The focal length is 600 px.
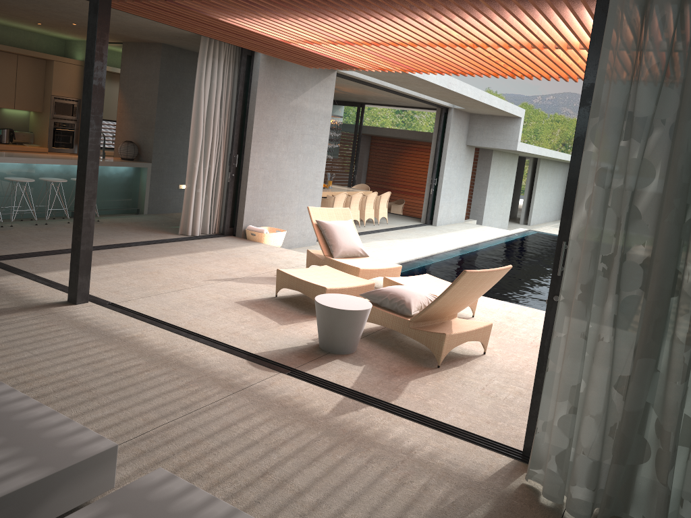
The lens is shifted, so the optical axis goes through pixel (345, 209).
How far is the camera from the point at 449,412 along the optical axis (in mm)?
3947

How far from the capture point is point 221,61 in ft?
29.2

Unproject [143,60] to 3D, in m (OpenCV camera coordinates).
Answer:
(-3.51, -2.59, 10.37)

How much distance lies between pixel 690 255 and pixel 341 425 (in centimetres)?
209

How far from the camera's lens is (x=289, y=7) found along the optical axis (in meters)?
5.18

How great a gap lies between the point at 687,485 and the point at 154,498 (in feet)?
7.55

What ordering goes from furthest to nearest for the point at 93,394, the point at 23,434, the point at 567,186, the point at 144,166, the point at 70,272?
the point at 144,166
the point at 70,272
the point at 93,394
the point at 567,186
the point at 23,434

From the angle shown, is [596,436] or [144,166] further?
[144,166]

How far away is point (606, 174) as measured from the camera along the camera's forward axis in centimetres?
280

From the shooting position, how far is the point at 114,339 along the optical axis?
14.6 feet

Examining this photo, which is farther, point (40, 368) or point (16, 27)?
point (16, 27)

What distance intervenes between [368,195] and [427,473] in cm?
1139

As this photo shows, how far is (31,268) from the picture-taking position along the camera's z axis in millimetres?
6180

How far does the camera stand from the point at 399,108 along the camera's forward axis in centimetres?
1895

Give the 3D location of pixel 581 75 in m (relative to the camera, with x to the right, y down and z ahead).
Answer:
(2.77, -1.56, 7.01)

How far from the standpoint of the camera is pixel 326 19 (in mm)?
5500

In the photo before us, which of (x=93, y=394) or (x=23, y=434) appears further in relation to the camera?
(x=93, y=394)

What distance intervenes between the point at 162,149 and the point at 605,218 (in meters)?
8.88

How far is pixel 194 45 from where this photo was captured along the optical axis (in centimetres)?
992

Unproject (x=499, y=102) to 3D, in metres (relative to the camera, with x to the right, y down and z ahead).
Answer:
(3.80, -2.63, 14.68)

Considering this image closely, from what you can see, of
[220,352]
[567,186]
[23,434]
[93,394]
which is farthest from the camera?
[220,352]

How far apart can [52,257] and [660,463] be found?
246 inches

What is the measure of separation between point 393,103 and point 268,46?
32.7 feet
